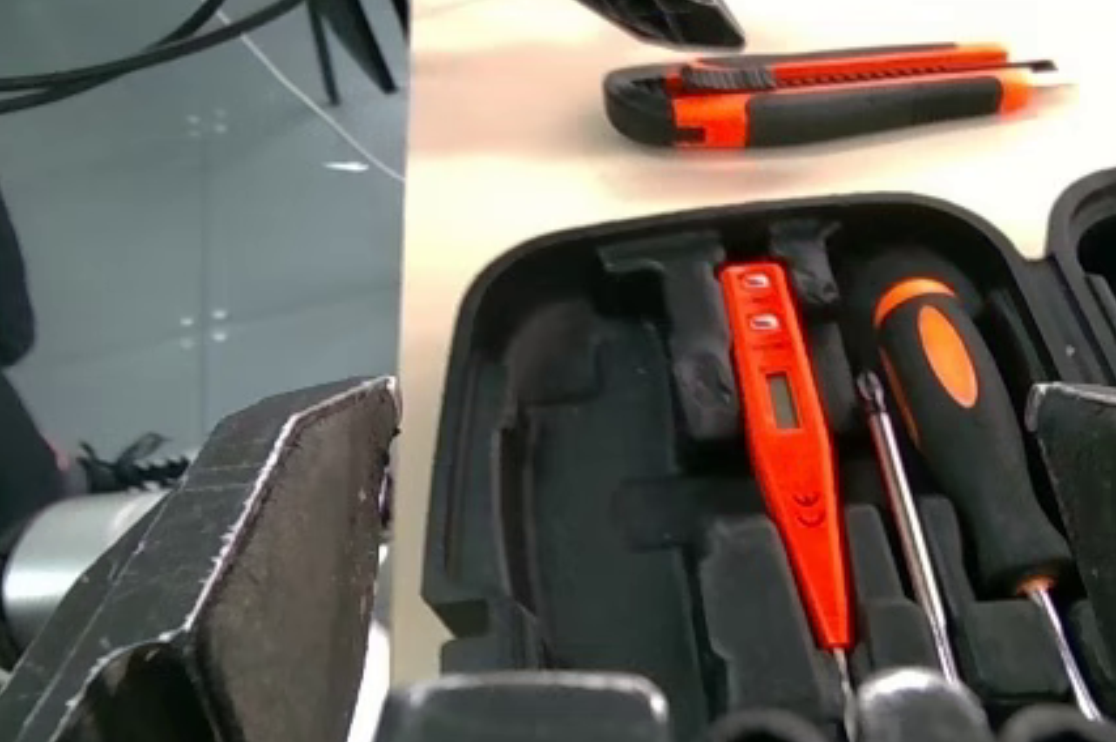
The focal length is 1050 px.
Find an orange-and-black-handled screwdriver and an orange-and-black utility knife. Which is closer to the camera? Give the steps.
Orange-and-black-handled screwdriver: pixel (950, 387), depth ≈ 23.3 cm
Orange-and-black utility knife: pixel (814, 97), depth ≈ 32.8 cm
Compare the depths: 23.3 < 32.8
Closer: orange-and-black-handled screwdriver
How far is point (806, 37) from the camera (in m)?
0.373
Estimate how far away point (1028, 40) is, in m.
0.366
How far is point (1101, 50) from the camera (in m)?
0.361
